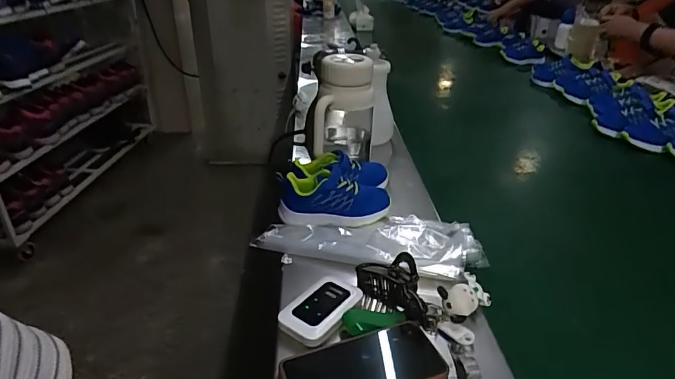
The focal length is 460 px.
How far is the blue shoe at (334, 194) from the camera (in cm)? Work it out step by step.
Edge pixels: (280, 194), (390, 198)
True span parallel to the image plane: about 16.6 cm
Span in pixels = sqrt((390 - 280)^2 + (198 - 194)^2) = 110 px
Depth = focal length * true span / span in pixels = 460 * 16.6 / 110 = 69.4 cm
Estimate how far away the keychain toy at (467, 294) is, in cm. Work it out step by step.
Edge pixels: (443, 311), (482, 287)
True span parallel to the image plane: about 5.3 cm
Span in pixels = sqrt((482 - 443)^2 + (311 - 287)^2) = 46 px
Depth = focal length * true span / span in pixels = 460 * 5.3 / 46 = 53.0 cm
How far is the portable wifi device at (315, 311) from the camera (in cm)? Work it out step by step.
Edge pixels: (340, 281), (292, 338)
True span parallel to the image plane: about 8.4 cm
Span in pixels = sqrt((340 - 292)^2 + (338 - 281)^2) = 75 px
Depth = focal length * true span / span in pixels = 460 * 8.4 / 75 = 51.5 cm
